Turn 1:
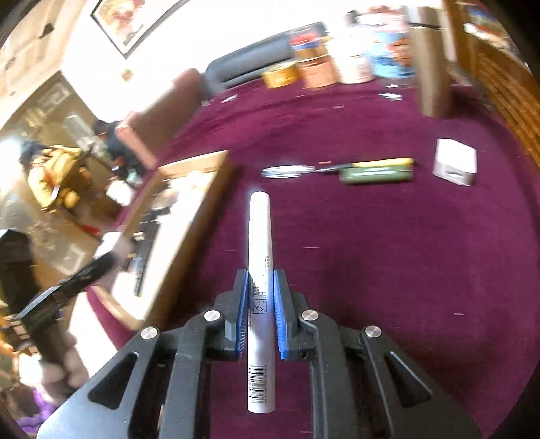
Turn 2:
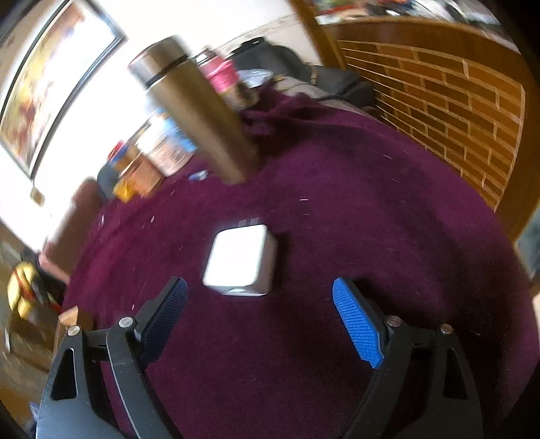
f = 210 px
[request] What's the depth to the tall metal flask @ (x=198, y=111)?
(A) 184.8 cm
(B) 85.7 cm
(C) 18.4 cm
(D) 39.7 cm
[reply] (C)
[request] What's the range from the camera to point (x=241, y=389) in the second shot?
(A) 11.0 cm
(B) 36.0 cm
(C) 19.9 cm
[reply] (A)
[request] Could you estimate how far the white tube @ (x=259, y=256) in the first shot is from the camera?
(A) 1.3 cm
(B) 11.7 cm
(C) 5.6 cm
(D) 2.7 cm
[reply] (B)
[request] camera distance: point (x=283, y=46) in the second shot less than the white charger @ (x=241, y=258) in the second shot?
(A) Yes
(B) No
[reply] (B)
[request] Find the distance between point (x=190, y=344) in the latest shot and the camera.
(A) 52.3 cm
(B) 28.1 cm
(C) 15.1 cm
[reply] (C)
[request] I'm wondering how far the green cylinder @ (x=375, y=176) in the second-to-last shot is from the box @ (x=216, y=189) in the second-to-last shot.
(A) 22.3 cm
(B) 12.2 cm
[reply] (A)
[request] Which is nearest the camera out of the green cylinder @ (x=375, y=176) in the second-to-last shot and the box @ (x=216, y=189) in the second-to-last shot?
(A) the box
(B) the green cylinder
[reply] (B)
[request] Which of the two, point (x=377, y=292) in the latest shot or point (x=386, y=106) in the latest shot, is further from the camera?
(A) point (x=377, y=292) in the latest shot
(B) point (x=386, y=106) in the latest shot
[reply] (B)
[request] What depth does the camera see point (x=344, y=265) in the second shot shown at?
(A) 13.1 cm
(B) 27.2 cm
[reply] (A)
